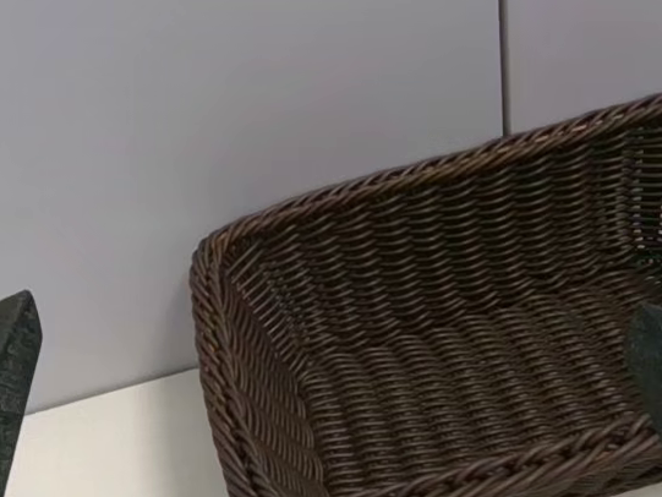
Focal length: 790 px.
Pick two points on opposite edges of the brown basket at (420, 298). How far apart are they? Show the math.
Actual span ≈ 18.7 cm
Opposite edges: (521, 135), (621, 490)
Apparent span = √((621 - 521)² + (490 - 135)²) = 369 px
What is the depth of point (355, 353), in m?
0.47
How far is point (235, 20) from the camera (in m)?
0.36
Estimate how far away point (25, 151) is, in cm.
39.1
